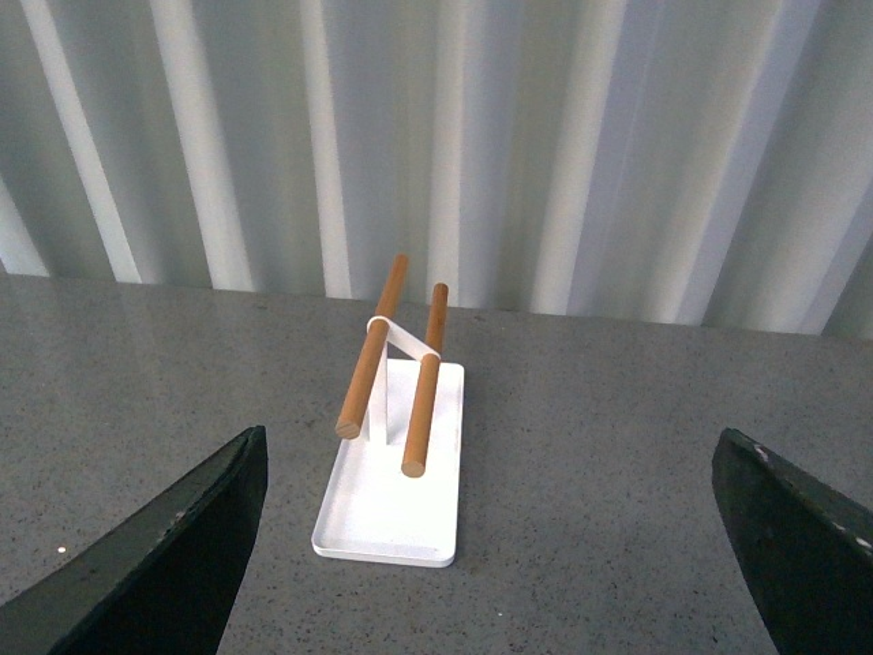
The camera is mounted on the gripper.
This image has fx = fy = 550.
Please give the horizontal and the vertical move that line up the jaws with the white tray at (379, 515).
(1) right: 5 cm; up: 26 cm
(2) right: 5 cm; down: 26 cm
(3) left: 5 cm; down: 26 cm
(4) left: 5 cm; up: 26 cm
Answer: (3)
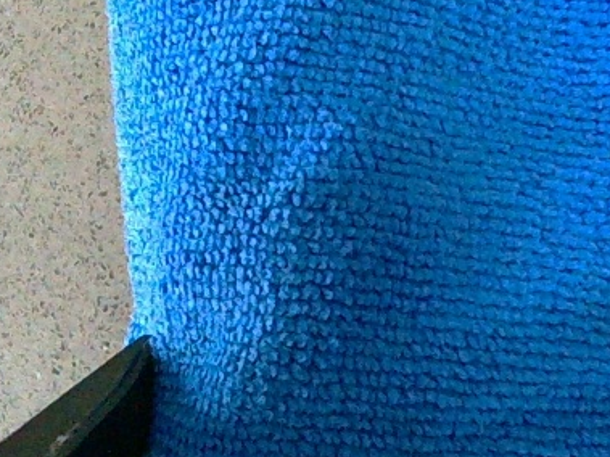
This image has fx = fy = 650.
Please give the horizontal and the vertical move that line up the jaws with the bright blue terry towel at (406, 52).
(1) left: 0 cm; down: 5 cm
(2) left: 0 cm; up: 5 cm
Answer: (2)
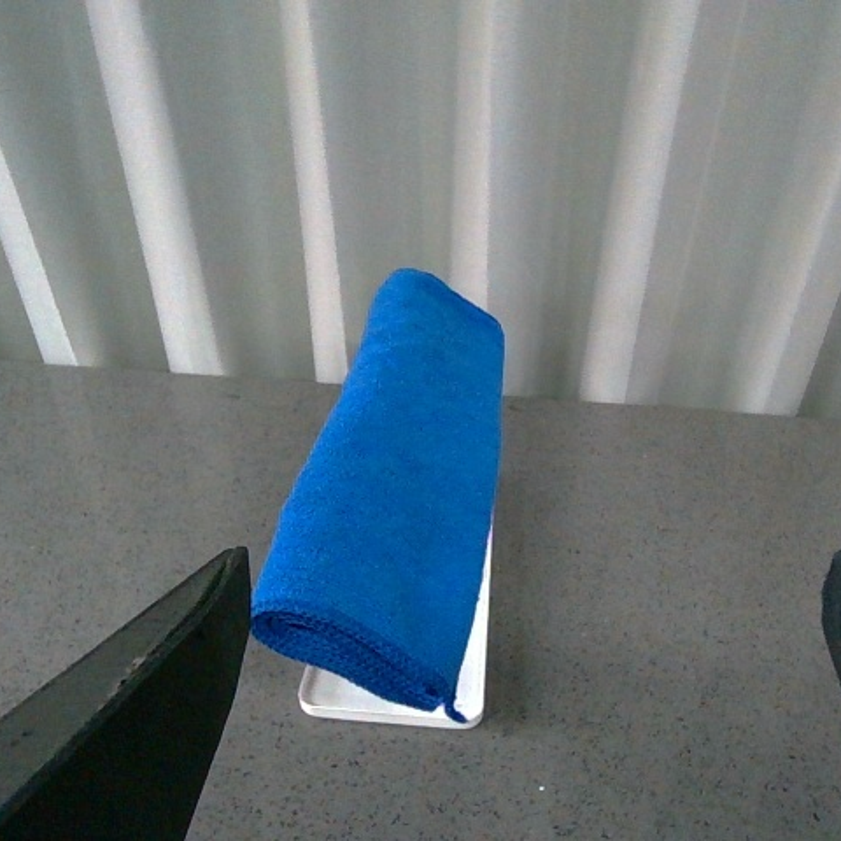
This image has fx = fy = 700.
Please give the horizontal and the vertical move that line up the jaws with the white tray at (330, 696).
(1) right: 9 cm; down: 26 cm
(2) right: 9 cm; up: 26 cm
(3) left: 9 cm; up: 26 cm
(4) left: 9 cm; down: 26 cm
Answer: (4)
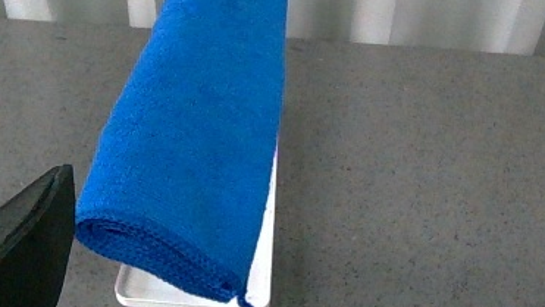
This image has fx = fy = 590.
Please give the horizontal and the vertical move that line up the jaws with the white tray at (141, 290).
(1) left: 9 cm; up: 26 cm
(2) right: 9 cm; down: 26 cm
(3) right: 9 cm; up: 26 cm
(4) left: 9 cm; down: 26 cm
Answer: (4)
